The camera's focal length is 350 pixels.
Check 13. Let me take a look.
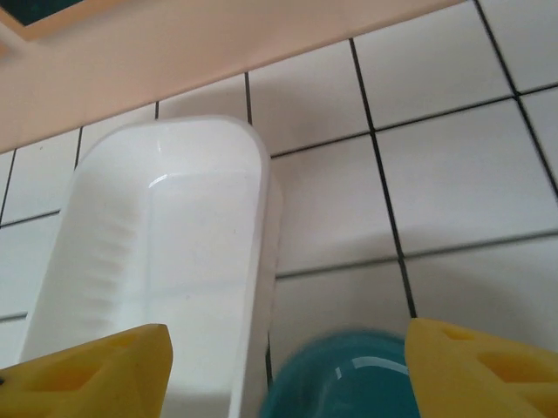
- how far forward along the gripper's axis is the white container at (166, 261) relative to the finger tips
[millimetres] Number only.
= 168
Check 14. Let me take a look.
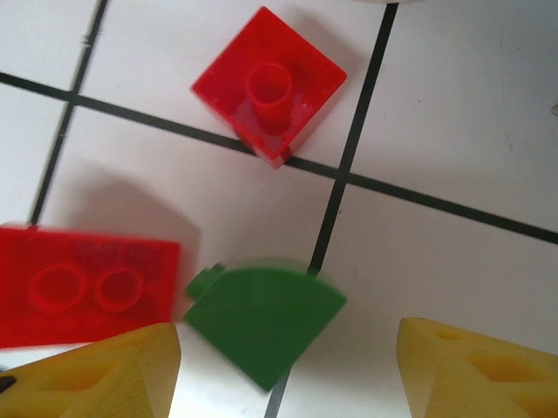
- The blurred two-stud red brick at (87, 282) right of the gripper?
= No
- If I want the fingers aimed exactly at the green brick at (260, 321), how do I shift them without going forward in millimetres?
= left 6, up 10
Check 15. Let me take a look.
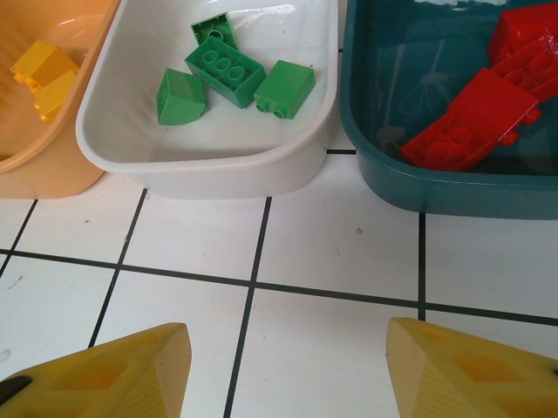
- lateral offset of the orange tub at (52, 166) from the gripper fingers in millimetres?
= left 156
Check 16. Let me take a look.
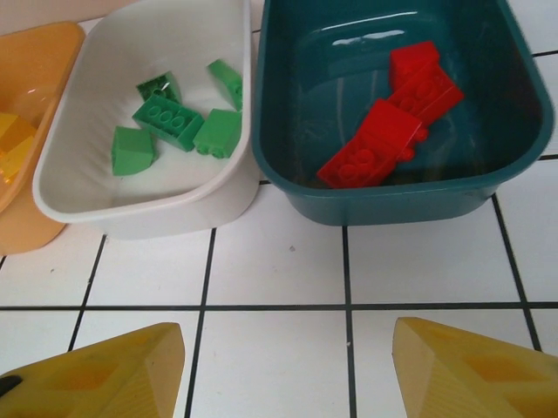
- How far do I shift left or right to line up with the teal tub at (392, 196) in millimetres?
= right 56
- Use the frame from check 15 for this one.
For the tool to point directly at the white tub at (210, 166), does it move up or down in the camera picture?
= up
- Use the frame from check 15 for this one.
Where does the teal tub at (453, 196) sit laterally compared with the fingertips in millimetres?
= right 83
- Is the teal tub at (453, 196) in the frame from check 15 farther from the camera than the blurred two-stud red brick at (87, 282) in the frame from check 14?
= Yes
